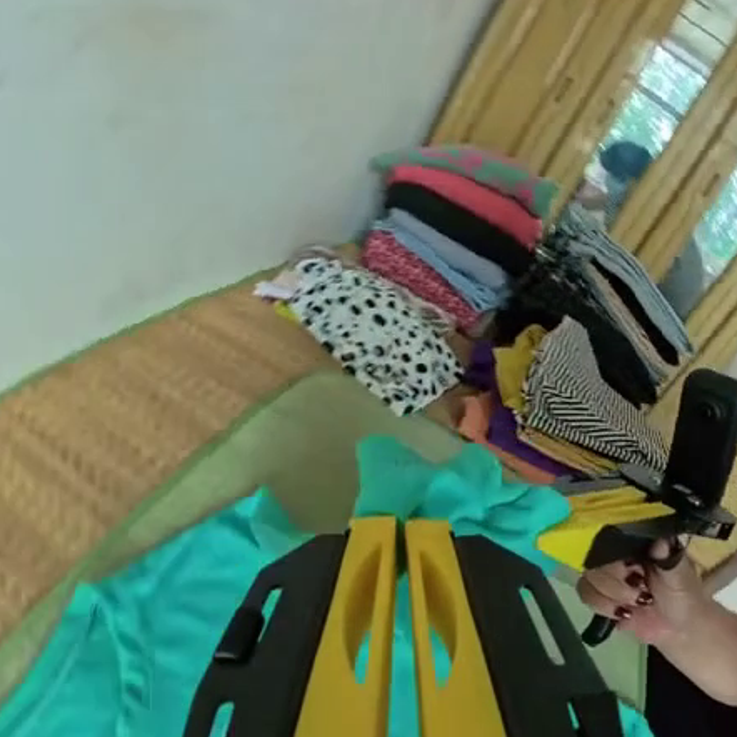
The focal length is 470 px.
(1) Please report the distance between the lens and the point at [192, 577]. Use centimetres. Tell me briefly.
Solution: I'd estimate 53.1 cm.
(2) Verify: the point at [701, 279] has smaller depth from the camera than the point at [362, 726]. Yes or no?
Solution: no
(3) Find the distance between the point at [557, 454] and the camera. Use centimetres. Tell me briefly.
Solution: Estimated at 95.2 cm.
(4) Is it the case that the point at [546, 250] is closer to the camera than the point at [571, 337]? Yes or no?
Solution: no
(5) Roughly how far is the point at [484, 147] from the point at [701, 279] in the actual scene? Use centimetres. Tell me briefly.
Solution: Around 97.7 cm, point to point.
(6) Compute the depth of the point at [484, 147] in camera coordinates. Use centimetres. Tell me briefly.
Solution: Around 176.9 cm.
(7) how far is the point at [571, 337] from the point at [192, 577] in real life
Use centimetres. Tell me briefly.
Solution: It comes to 103.4 cm.
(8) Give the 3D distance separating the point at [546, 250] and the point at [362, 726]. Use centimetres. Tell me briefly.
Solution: That's roughly 160.8 cm.
